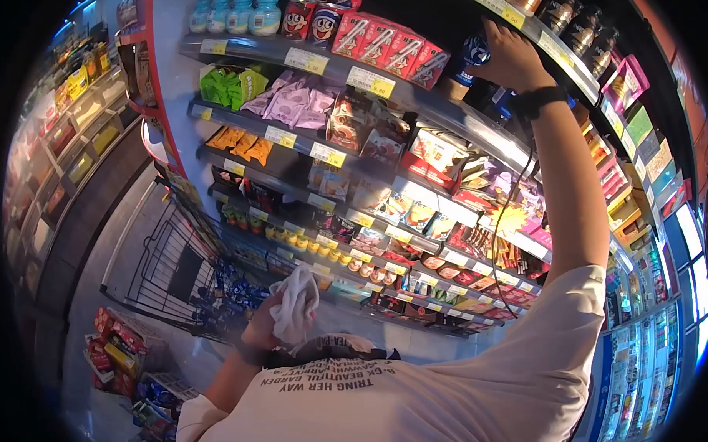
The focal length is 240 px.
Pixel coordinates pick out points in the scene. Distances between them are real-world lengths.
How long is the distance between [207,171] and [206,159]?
65mm

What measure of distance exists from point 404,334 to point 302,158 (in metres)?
1.37

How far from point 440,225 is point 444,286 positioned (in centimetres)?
39.9

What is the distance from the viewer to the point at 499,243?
0.78 m

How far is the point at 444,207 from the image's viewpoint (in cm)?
66.8

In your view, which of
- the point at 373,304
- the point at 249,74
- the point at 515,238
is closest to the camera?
the point at 249,74

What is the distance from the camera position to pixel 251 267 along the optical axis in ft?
3.66

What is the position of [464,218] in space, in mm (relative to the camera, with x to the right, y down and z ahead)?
(322, -7, 635)

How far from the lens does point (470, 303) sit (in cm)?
110.7

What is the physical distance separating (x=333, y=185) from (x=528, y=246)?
0.63 metres

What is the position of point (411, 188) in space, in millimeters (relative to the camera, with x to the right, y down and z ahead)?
(139, -79, 559)

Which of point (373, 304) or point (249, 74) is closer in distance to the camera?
point (249, 74)

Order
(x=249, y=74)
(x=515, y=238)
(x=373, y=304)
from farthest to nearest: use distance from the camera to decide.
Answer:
(x=373, y=304) > (x=515, y=238) > (x=249, y=74)

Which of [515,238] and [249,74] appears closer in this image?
[249,74]

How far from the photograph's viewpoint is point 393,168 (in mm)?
561

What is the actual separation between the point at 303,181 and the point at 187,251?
59.2 cm

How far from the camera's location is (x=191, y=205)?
0.80 meters

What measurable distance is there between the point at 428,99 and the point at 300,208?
57.8cm

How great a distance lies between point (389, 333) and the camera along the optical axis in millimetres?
1457

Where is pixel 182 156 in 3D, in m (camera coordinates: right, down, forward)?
(-0.621, -0.234, 0.664)

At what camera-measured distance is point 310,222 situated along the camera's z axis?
857 millimetres

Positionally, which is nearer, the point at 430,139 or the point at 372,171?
the point at 430,139

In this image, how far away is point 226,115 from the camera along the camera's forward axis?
55.2 cm
